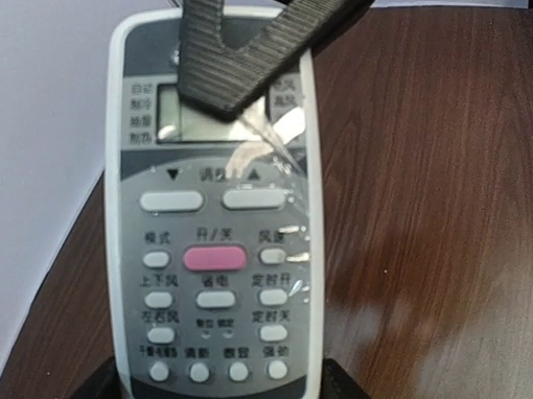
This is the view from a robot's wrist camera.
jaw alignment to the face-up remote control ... left by 1 millimetre and up by 47 millimetres
